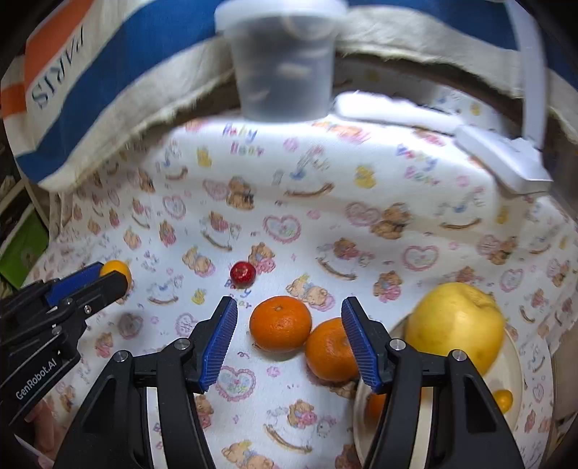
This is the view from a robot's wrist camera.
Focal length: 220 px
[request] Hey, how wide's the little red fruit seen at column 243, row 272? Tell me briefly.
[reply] Something like 27 mm.
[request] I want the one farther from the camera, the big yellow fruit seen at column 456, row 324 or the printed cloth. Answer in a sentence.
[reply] The printed cloth lies farther out.
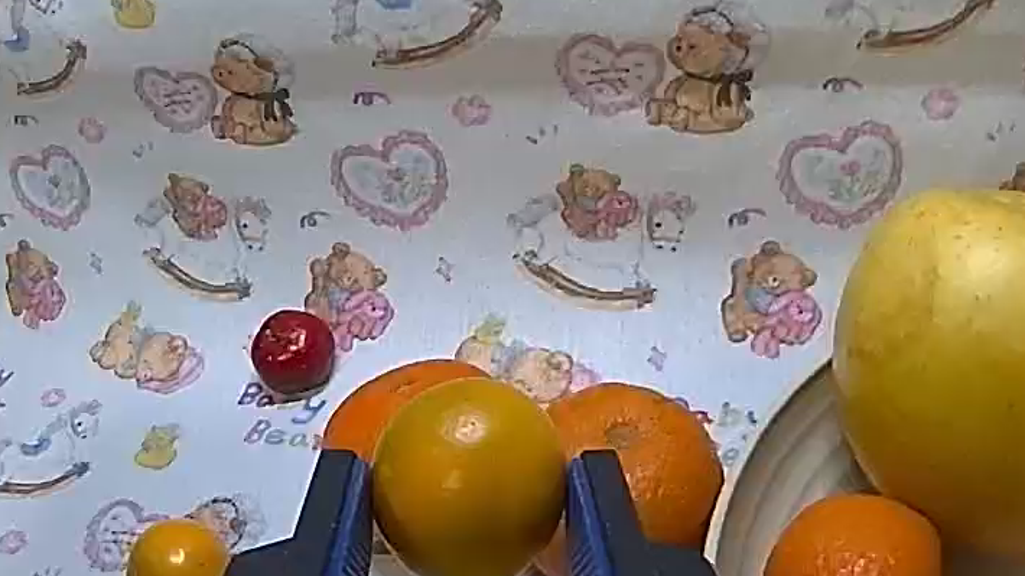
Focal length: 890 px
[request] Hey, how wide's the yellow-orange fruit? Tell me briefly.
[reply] Something like 29 mm.
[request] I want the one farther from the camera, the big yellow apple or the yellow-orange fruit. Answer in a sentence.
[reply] The big yellow apple lies farther out.
